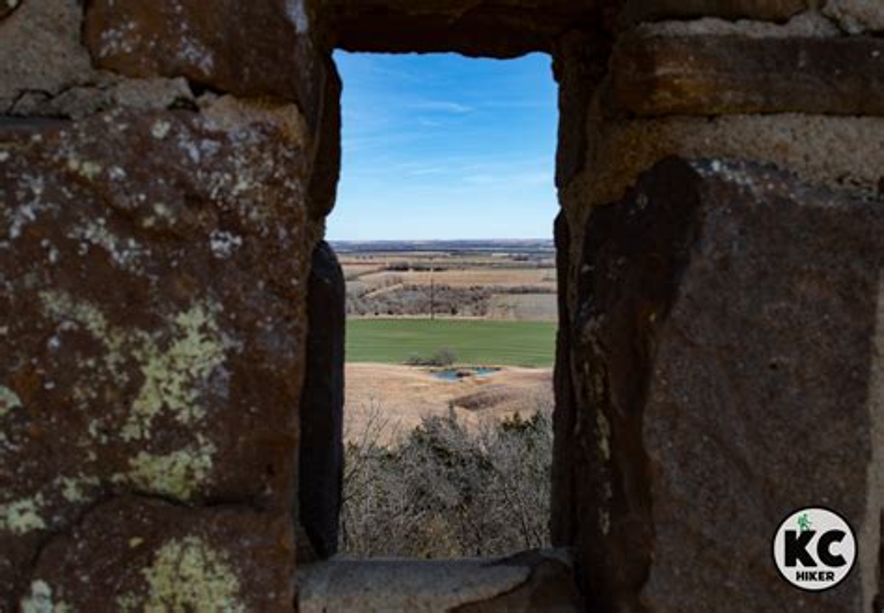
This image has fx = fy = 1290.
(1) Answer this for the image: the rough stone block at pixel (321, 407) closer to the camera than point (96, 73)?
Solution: No
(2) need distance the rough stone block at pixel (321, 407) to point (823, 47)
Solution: Approx. 0.67 m
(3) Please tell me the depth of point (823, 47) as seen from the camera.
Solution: Approx. 1.30 m
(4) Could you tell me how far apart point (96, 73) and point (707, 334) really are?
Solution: Approx. 0.66 m
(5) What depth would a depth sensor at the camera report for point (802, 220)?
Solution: Approx. 1.28 m
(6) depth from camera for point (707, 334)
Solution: Approx. 1.28 m
